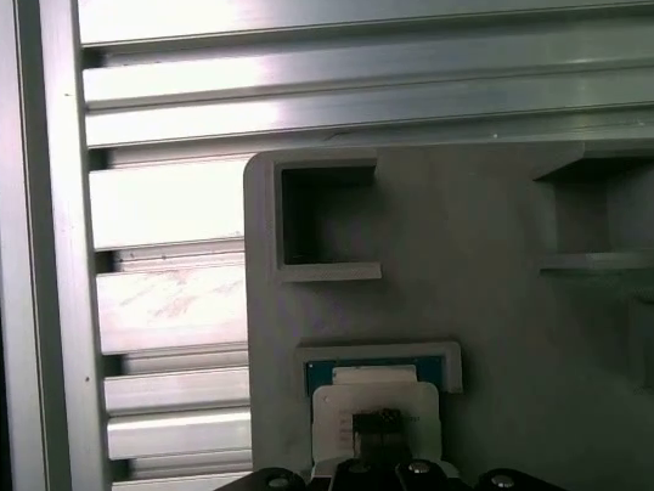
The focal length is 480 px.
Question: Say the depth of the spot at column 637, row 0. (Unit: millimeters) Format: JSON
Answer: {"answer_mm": 182}

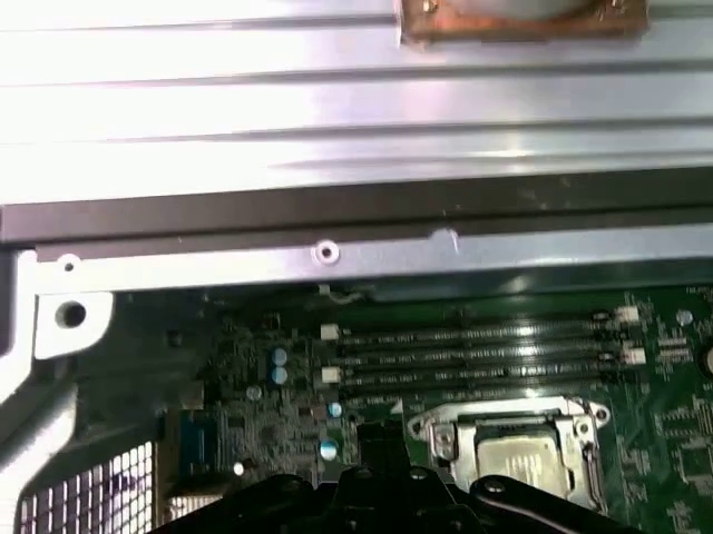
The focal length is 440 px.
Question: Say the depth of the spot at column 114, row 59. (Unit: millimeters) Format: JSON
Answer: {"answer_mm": 280}

